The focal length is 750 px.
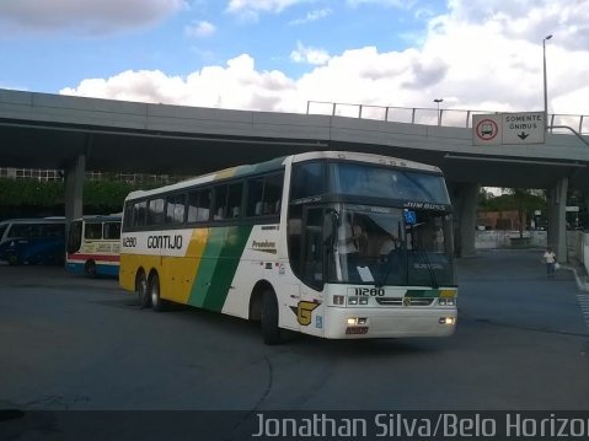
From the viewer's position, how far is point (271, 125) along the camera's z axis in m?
37.5

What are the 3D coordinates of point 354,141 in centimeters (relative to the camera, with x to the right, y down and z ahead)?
(311, -407, 3860)

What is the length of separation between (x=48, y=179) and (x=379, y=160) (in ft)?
217

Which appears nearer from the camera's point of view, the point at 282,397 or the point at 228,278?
the point at 282,397

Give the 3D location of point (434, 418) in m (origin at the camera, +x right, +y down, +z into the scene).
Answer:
(1.52, 2.14, 8.09)

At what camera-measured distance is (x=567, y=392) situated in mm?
9544

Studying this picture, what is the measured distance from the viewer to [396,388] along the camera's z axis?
9660mm

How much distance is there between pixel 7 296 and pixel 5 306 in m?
3.46

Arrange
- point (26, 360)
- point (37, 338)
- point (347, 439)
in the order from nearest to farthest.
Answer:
point (347, 439) < point (26, 360) < point (37, 338)

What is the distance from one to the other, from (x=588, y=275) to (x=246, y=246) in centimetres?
2482

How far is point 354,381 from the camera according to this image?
10142mm

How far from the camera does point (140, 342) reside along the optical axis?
13.7 m

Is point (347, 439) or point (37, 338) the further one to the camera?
point (37, 338)

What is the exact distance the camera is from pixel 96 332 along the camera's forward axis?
48.6ft

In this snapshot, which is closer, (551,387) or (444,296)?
(551,387)

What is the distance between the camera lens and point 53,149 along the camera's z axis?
3973 centimetres

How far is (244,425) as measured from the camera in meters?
7.69

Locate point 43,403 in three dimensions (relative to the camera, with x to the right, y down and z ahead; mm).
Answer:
(-2913, 2128, 8602)

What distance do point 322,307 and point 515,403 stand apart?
3602 mm

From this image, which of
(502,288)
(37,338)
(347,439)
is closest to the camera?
(347,439)

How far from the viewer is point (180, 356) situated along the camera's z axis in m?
12.1

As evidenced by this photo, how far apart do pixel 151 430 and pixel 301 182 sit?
20.3 ft

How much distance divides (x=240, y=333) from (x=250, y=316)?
120cm
